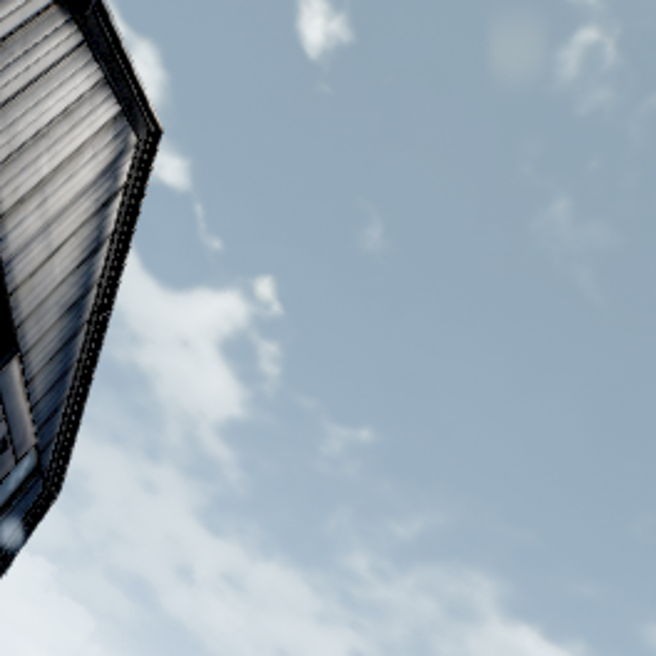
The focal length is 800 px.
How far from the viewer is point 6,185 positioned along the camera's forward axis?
54.1 ft

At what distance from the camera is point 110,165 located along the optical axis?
2046 centimetres

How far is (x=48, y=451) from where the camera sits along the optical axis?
81.2ft

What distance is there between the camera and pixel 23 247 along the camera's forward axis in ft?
59.6

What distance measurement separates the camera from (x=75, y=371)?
78.4ft

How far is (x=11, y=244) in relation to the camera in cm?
1762

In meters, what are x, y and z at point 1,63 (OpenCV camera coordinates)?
(-6.36, -5.11, 14.75)

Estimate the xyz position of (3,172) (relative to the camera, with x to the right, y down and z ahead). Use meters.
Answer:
(-7.00, -3.35, 16.22)

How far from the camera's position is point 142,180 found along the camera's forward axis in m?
22.1

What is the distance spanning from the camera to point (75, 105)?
17.8 metres

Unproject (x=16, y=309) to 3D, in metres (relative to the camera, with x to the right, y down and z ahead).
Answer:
(-7.98, -0.51, 19.05)

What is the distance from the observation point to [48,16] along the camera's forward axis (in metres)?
15.5
